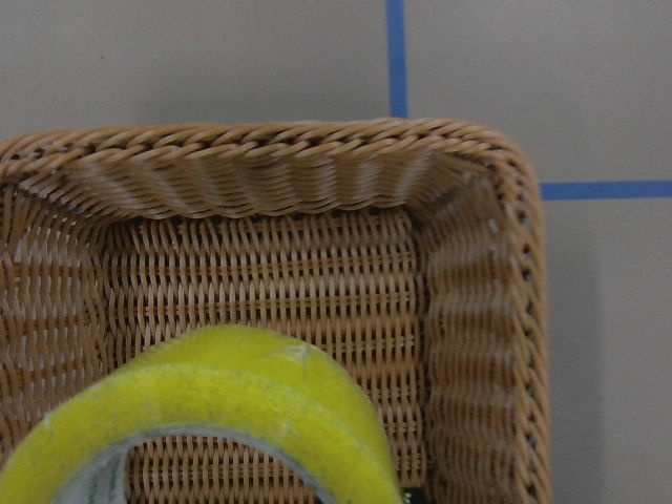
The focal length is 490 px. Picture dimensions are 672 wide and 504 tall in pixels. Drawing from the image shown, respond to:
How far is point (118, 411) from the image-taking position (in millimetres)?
111

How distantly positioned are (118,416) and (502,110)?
24.5 centimetres

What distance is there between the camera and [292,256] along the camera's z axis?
0.26m

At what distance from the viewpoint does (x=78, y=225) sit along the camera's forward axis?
242mm

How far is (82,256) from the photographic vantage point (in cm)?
24.8

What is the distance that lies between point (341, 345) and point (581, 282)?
140mm

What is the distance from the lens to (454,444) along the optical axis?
9.39 inches

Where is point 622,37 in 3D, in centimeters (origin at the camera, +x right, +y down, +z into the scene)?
(16.1, -12.2, 27.3)

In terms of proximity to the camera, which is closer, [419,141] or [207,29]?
[419,141]

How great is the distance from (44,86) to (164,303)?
13.9cm

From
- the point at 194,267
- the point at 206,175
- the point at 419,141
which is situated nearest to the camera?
the point at 419,141

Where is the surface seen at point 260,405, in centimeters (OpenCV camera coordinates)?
(-1.7, 3.4, 10.8)

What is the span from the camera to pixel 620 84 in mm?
273

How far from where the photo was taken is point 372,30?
27.1cm

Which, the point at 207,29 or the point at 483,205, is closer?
the point at 483,205

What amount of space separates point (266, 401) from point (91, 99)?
0.23 meters

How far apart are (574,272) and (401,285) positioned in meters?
0.10

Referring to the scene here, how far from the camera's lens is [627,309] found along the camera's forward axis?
276 mm

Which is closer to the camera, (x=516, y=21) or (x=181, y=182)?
(x=181, y=182)

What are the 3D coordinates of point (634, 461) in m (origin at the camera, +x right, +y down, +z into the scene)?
(0.171, 0.119, 0.277)

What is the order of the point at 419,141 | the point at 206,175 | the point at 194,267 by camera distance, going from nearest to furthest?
1. the point at 419,141
2. the point at 206,175
3. the point at 194,267

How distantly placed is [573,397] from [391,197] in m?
0.15

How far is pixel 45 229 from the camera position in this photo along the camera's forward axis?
22.8 cm
